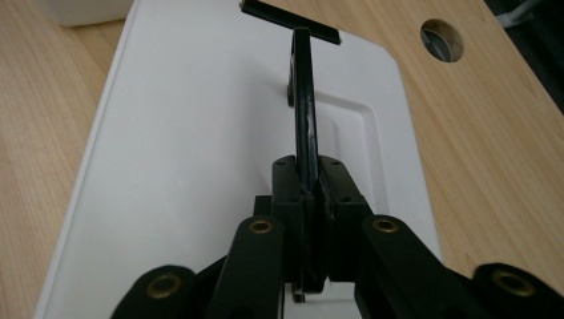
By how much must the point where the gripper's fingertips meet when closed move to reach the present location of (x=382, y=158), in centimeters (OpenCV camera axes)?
(6.8, -0.7, 10.9)

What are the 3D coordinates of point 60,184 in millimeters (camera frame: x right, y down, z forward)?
(-136, 15, 177)

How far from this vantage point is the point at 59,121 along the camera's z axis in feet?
0.61

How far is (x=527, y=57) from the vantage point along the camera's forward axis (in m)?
1.26

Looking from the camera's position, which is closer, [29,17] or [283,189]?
[283,189]

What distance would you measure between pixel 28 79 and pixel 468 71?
14.41 inches

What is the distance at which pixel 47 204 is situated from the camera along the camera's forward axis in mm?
172

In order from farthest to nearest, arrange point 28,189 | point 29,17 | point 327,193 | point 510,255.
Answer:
point 510,255
point 29,17
point 28,189
point 327,193

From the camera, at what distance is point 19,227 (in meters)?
0.17

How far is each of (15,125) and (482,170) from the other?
0.35 metres

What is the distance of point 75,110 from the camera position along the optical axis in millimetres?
190

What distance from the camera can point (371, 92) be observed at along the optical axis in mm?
239

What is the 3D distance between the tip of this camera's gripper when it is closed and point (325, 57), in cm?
15.4

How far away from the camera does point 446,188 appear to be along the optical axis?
0.24m

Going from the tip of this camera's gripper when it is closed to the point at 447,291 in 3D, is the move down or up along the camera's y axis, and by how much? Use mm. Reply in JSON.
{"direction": "down", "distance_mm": 17}

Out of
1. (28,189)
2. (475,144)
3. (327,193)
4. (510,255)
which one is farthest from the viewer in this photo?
(475,144)

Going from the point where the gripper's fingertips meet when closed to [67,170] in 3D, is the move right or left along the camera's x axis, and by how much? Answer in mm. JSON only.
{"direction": "left", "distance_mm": 143}

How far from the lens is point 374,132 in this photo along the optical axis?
0.752 feet

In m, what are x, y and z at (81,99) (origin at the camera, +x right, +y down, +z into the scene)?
(-0.134, -0.040, 0.193)

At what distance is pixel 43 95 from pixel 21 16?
61 millimetres

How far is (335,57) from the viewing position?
23.9 centimetres

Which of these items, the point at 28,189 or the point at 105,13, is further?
the point at 105,13

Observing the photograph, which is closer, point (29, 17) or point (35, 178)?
point (35, 178)

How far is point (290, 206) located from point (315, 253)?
0.069ft

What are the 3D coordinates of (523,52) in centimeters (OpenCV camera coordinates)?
(106.4, -47.0, 126.3)

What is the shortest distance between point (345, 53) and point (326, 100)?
50 mm

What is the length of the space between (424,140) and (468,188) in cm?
5.5
